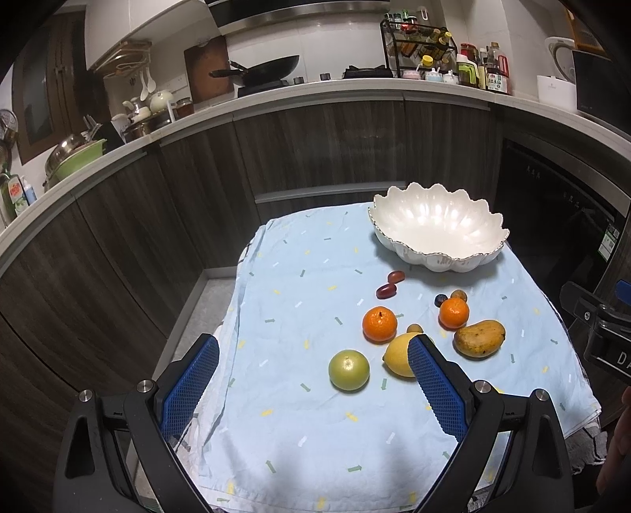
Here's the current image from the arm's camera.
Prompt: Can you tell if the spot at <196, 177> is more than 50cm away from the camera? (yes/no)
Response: Yes

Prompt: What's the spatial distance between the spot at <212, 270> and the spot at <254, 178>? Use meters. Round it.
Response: 0.56m

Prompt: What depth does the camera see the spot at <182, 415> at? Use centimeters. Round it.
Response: 7cm

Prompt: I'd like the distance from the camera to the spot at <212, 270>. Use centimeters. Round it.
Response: 118cm

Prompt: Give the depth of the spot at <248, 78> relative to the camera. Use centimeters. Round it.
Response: 75cm

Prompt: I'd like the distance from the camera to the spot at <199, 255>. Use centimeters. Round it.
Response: 111cm

